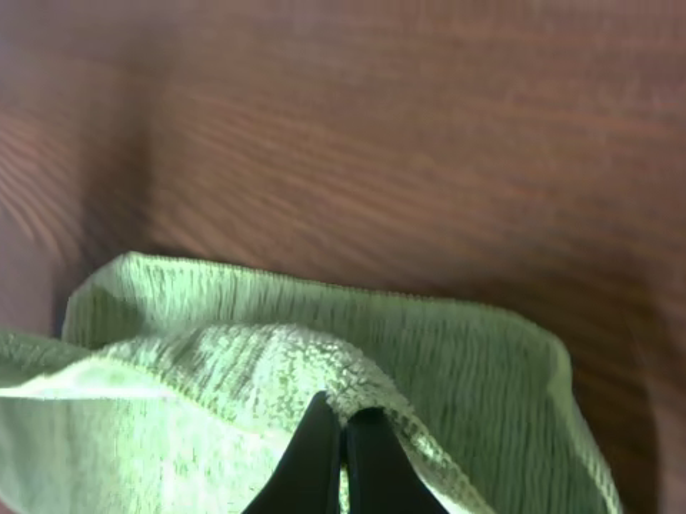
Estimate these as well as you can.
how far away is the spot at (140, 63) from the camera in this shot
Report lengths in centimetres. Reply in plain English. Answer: Measured from the camera, the spot at (140, 63) is 29.8 centimetres away.
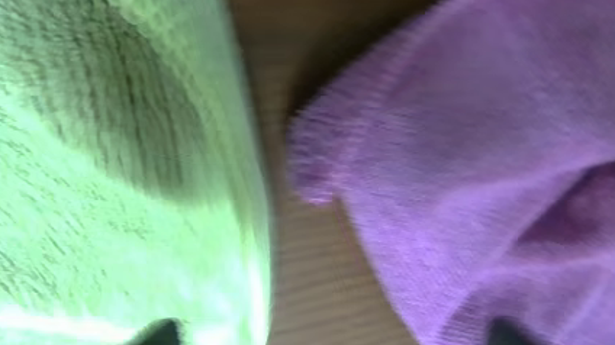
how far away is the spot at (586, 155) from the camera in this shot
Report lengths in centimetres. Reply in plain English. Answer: Measured from the camera, the spot at (586, 155) is 15.2 centimetres away.
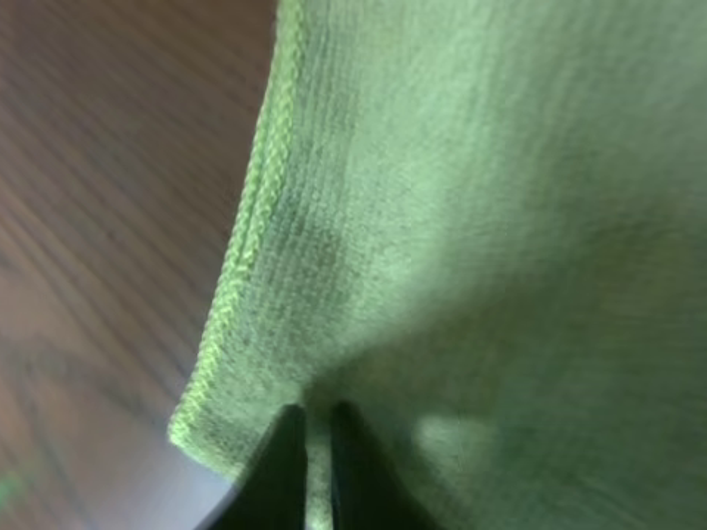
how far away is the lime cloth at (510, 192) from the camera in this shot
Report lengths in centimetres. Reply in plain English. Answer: Measured from the camera, the lime cloth at (510, 192) is 8.8 centimetres away.
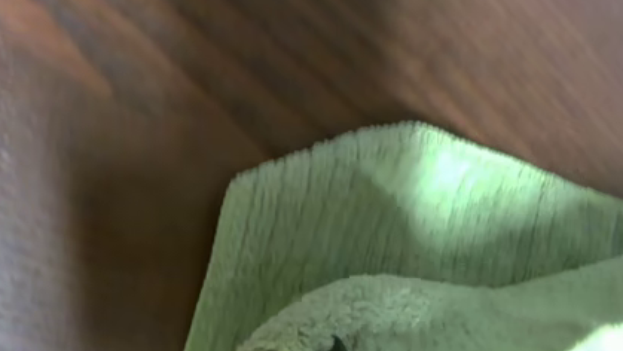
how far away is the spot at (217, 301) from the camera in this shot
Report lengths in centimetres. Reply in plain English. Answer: Measured from the camera, the spot at (217, 301) is 14.9 centimetres away.
